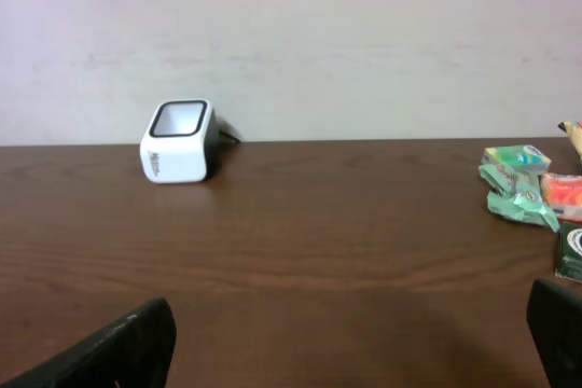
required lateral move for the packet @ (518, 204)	right
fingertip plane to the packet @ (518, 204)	10.6 inches
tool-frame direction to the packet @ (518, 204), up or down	down
